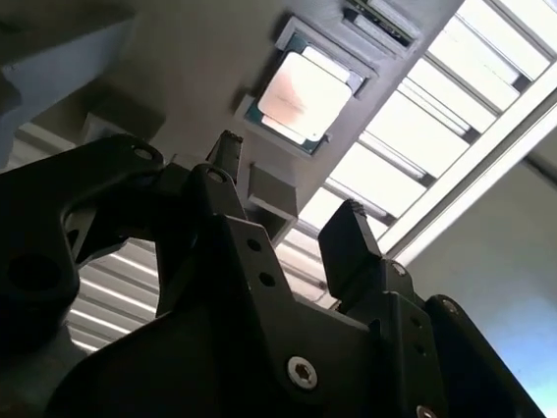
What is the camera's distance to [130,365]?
61 mm

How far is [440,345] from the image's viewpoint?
0.340 feet

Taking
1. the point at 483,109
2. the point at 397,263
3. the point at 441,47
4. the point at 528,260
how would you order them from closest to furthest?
the point at 397,263 < the point at 441,47 < the point at 483,109 < the point at 528,260

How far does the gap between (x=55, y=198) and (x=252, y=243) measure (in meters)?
0.042

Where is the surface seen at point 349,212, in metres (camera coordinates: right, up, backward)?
(0.027, -0.001, -0.146)

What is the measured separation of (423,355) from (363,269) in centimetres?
4.1

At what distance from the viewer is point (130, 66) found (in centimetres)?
21.6

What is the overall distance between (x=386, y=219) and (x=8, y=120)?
243 millimetres

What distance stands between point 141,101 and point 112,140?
0.136m

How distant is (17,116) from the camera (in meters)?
0.102

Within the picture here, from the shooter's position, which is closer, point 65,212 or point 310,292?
point 65,212

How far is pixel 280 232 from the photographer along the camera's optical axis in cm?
23.5

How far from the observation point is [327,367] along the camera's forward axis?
0.220 feet

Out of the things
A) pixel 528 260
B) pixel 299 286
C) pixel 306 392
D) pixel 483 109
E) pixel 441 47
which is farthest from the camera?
pixel 528 260

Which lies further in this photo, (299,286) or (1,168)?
(299,286)

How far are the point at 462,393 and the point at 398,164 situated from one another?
7.38 inches

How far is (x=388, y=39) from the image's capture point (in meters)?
0.189

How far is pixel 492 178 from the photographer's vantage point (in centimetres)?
26.6

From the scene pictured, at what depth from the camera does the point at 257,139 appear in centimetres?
24.2

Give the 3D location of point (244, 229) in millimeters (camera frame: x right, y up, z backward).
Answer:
(-8, -5, -90)

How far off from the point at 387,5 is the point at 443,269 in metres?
1.380

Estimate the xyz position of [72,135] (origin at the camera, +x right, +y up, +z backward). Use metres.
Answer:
(-0.130, 0.046, -0.240)
